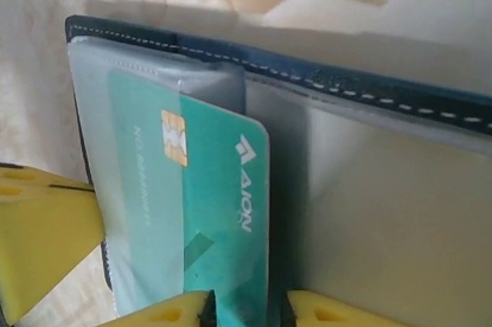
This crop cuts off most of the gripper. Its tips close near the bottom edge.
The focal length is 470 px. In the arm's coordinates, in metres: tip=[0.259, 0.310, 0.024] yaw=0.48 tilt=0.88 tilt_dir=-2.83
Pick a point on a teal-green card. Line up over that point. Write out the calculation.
Teal-green card: at (210, 216)
Where the gripper would land: (249, 313)
Gap right in the picture ~ -0.011 m
Gap up in the picture ~ 0.018 m
Picture right, in the arm's axes = (cos(yaw), sin(yaw)) = (cos(0.48), sin(0.48)) = (0.887, 0.462)
Picture up, in the arm's axes = (-sin(yaw), cos(yaw)) = (-0.462, 0.887)
Move = gap right * picture right + gap up * picture up = -0.011 * (0.887, 0.462) + 0.018 * (-0.462, 0.887) = (-0.018, 0.011) m
New position = tip + move = (0.259, 0.310) + (-0.018, 0.011) = (0.241, 0.321) m
Distance to move = sqrt((-0.018)**2 + 0.011**2) = 0.021 m
Lined up before the move (within 0.02 m)? 0.021 >= 0.02, so no
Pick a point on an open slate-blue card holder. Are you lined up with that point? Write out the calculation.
Open slate-blue card holder: at (436, 102)
Where the gripper would land: (249, 313)
Gap right in the picture ~ 0.026 m
Gap up in the picture ~ 0.046 m
Picture right, in the arm's axes = (cos(yaw), sin(yaw)) = (cos(0.48), sin(0.48)) = (0.887, 0.462)
Picture up, in the arm's axes = (-sin(yaw), cos(yaw)) = (-0.462, 0.887)
Move = gap right * picture right + gap up * picture up = 0.026 * (0.887, 0.462) + 0.046 * (-0.462, 0.887) = (0.002, 0.053) m
New position = tip + move = (0.259, 0.310) + (0.002, 0.053) = (0.261, 0.363) m
Distance to move = sqrt(0.002**2 + 0.053**2) = 0.053 m
Lined up (within 0.02 m)? 0.053 >= 0.02, so no
